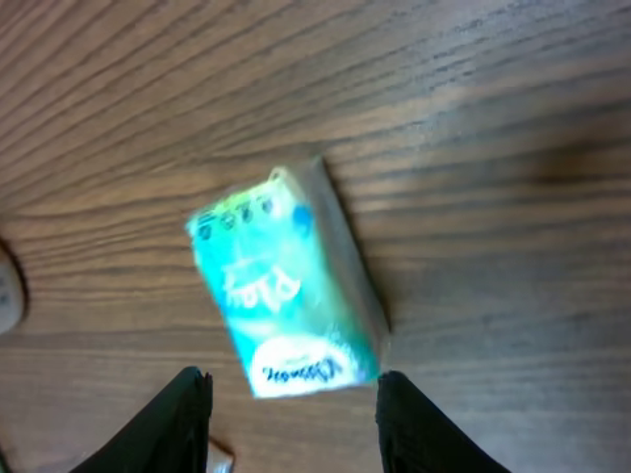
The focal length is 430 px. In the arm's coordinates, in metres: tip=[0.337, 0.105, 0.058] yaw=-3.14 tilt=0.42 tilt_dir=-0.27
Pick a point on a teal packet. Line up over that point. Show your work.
Teal packet: at (276, 258)
Going straight down, the gripper lands at: (354, 313)
Offset right in the picture ~ -0.022 m
Offset up in the picture ~ 0.017 m
Picture right, in the arm's axes = (cos(yaw), sin(yaw)) = (cos(-3.14), sin(-3.14)) = (-1.000, -0.002)
Picture up, in the arm's axes = (-sin(yaw), cos(yaw)) = (0.002, -1.000)
Move = offset right * picture right + offset up * picture up = -0.022 * (-1.000, -0.002) + 0.017 * (0.002, -1.000) = (0.022, -0.017) m
Goal = tip + move = (0.337, 0.105) + (0.022, -0.017) = (0.359, 0.088) m
Length of the move = sqrt(0.022**2 + (-0.017)**2) = 0.028 m
Lined up before moving (within 0.02 m)? 0.028 >= 0.02, so no
